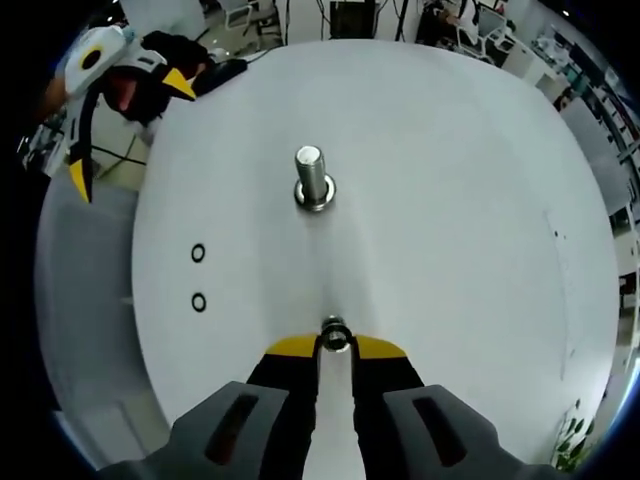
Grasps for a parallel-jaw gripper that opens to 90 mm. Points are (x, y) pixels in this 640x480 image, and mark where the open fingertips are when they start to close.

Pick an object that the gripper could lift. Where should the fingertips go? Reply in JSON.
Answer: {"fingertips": [[287, 178], [341, 180]]}

